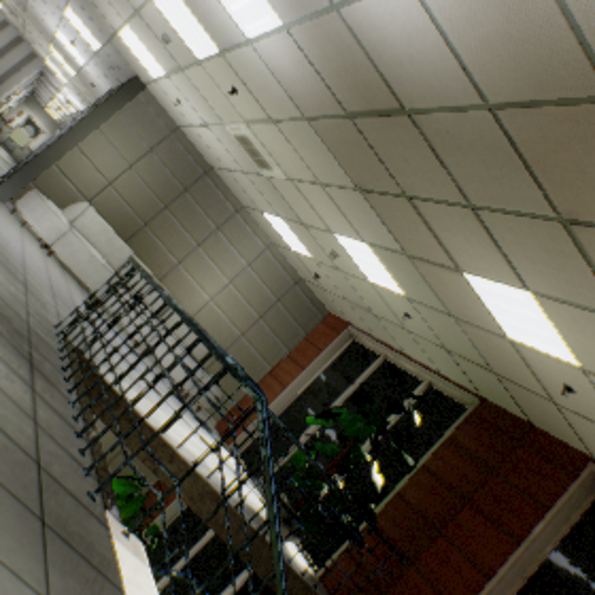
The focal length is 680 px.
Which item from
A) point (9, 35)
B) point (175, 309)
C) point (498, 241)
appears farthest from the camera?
point (9, 35)

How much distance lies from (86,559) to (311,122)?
16.8 feet

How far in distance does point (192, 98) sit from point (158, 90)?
171 centimetres

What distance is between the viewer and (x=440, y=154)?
5372 millimetres

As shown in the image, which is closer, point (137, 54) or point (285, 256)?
point (137, 54)

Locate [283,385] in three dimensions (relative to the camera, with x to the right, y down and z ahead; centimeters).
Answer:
(-30, 161, 1357)

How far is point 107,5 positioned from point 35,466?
8.65 meters

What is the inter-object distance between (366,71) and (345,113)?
0.95 metres

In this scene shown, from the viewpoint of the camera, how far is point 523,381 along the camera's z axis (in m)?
8.11

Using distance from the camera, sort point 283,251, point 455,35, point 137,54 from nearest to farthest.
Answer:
1. point 455,35
2. point 137,54
3. point 283,251

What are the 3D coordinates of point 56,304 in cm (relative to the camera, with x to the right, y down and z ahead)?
(-277, 4, 774)

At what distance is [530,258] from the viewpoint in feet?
18.4

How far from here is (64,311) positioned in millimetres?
7947

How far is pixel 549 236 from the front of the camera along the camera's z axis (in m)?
5.10

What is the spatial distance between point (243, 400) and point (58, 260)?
4.64 meters

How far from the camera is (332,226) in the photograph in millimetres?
9395

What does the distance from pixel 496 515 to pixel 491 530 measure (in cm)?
19

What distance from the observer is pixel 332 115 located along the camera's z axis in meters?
6.48

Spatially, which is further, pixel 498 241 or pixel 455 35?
pixel 498 241

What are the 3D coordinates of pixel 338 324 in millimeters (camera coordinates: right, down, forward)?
(806, 438, 13974)

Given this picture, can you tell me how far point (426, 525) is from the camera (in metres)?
9.10

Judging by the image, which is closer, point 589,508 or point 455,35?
point 455,35

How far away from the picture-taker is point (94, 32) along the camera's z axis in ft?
39.4
